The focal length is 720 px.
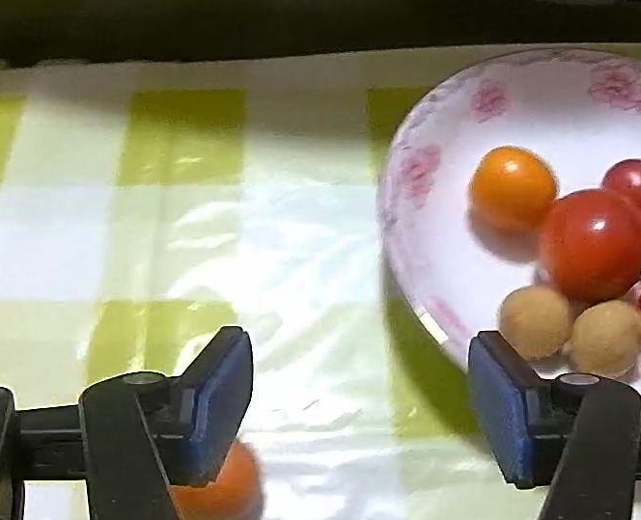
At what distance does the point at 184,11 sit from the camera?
12.77 inches

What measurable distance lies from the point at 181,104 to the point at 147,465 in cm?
26.3

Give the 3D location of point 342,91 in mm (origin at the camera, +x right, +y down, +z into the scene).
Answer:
(10, -78, 330)

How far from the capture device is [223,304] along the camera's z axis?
0.270 m

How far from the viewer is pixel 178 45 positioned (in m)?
0.342

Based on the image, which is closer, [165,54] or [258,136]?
[258,136]

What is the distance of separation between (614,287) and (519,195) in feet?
0.164

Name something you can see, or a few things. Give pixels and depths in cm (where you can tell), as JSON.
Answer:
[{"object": "small orange fruit", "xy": [223, 484]}, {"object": "glossy green-and-white checked tablecloth", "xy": [59, 224], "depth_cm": 28.8}]

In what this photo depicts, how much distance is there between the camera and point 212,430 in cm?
11.2

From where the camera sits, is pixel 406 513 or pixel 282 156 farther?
pixel 282 156

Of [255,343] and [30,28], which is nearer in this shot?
[255,343]

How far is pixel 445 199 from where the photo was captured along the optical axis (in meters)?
0.282

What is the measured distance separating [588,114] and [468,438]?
158 mm

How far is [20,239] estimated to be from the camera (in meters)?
0.283

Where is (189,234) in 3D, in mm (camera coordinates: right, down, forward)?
(-52, -10, 287)

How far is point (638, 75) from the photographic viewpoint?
0.973 feet

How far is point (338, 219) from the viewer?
292 mm

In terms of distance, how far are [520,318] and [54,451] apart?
0.177 meters
